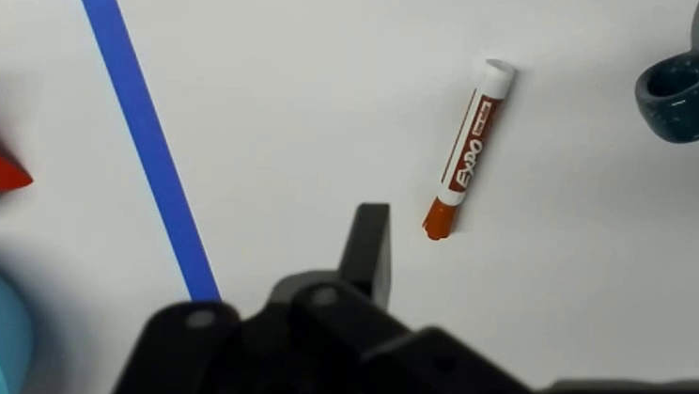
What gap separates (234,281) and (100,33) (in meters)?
0.191

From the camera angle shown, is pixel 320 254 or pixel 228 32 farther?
pixel 320 254

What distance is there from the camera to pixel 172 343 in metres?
0.107

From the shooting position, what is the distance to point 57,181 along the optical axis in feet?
1.718

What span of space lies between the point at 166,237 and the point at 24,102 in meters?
0.131

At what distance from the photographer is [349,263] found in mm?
132

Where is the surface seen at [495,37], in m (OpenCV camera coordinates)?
(0.084, -0.093, 0.387)

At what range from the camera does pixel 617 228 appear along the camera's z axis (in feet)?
1.356

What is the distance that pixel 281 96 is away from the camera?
17.48 inches

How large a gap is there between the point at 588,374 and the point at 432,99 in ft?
0.716

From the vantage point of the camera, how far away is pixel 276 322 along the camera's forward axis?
4.70 inches

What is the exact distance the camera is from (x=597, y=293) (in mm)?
435

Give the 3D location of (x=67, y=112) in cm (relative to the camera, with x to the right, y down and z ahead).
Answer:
(-18.9, -5.9, 49.6)

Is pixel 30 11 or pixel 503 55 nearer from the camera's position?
pixel 503 55

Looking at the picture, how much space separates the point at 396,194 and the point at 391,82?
75 mm

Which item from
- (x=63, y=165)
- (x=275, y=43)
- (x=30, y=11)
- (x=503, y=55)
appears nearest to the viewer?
(x=503, y=55)

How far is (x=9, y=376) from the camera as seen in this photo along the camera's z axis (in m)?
0.537

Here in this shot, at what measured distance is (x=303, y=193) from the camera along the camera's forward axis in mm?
469

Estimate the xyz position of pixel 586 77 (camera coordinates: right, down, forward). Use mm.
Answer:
(137, -69, 381)

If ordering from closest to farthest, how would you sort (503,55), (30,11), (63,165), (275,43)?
1. (503,55)
2. (275,43)
3. (30,11)
4. (63,165)

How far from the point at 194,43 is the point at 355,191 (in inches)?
5.44

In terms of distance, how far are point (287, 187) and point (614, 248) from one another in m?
0.218

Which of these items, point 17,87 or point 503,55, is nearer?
point 503,55
